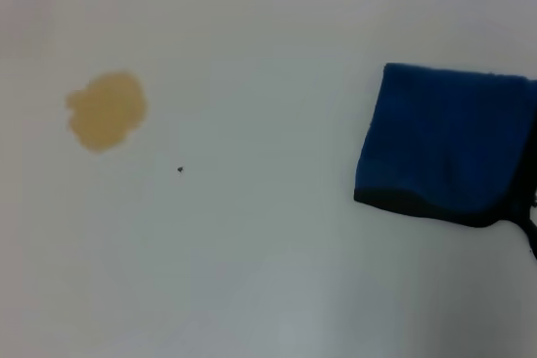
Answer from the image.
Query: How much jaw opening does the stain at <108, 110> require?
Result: 2.5 in
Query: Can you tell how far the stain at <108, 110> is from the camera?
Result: 18.2 in
